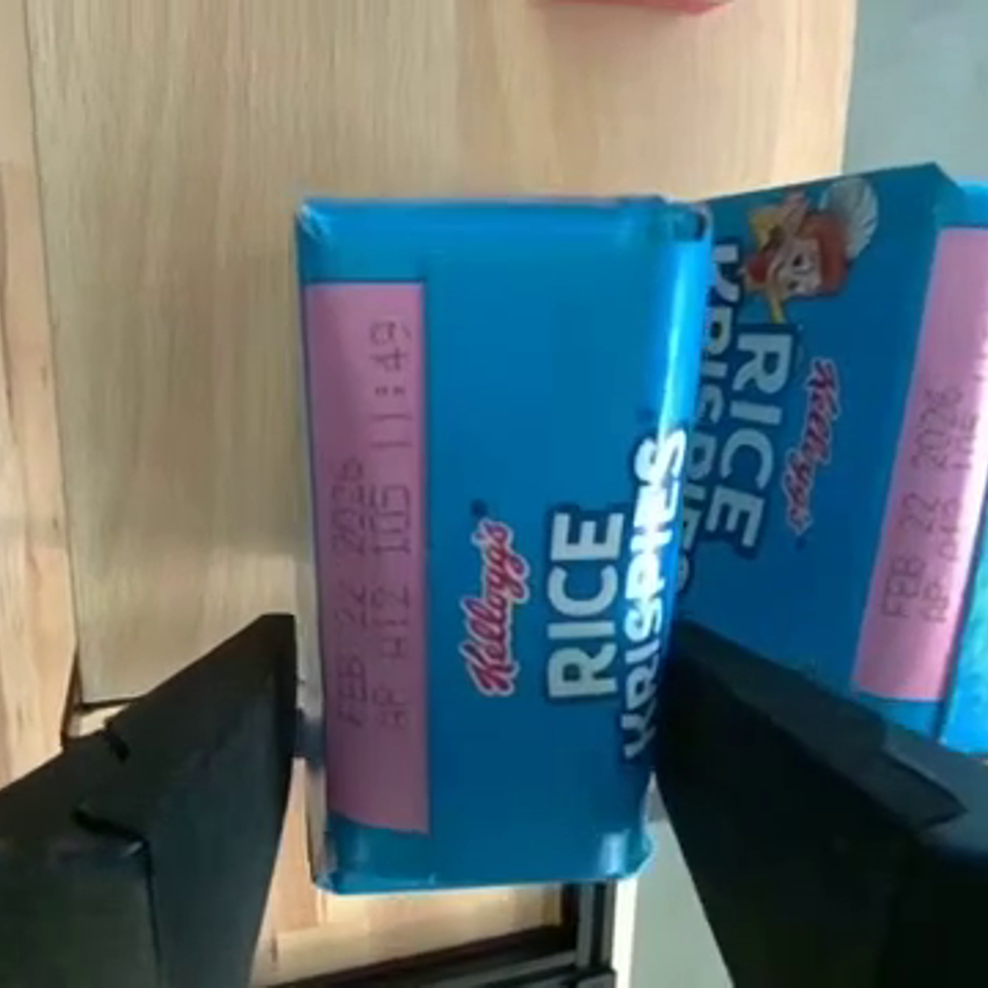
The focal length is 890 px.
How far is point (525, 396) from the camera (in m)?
0.08
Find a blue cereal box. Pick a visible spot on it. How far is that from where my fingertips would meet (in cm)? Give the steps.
Where the fingertips would meet: at (477, 648), depth ~ 10.9 cm
Blue cereal box: at (500, 314), depth ~ 7.9 cm
Forward = object depth - fingertip depth = 7.9 - 10.9 = -3.0 cm
Right of the fingertips ~ -0.1 cm
Down from the fingertips ~ -3.5 cm
Straight-line distance = sqrt(forward**2 + right**2 + down**2) = sqrt((-3.0)**2 + (-0.1)**2 + (-3.5)**2) = 4.6 cm
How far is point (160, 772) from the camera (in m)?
0.07
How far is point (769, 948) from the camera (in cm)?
7.5
